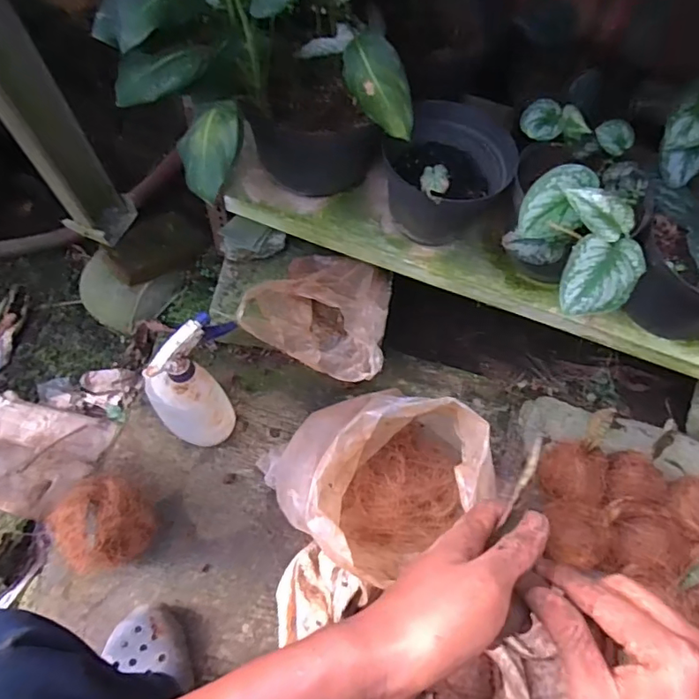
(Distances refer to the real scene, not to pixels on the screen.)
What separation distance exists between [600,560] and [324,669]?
0.557 metres

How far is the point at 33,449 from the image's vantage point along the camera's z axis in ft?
2.510

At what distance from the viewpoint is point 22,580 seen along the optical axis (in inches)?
28.92

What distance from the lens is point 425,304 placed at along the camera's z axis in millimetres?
982

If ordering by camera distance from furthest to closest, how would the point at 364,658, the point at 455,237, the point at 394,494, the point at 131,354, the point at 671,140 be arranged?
1. the point at 131,354
2. the point at 455,237
3. the point at 671,140
4. the point at 394,494
5. the point at 364,658

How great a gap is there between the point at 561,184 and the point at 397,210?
10.03 inches

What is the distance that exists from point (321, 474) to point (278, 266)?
0.426 metres

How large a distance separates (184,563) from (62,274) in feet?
1.964

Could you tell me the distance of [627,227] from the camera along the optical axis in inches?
20.61

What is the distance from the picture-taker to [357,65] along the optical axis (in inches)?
23.21

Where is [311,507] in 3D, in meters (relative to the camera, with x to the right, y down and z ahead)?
(-0.037, 0.151, 0.519)

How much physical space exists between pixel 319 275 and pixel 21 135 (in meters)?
0.411

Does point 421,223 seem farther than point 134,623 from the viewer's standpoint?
Yes

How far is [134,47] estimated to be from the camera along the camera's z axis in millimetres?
488

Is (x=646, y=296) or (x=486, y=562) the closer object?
(x=486, y=562)

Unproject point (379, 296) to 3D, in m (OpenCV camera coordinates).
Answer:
(0.044, -0.080, 0.807)

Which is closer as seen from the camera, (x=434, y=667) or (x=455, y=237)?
(x=434, y=667)

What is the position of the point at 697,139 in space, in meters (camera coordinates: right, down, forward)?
(0.411, -0.247, 0.637)

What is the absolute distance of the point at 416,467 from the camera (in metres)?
0.610

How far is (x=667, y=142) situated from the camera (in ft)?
2.149

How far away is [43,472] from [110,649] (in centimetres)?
26.4

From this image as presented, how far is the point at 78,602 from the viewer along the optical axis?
68.6cm

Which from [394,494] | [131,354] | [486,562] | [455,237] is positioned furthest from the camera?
[131,354]
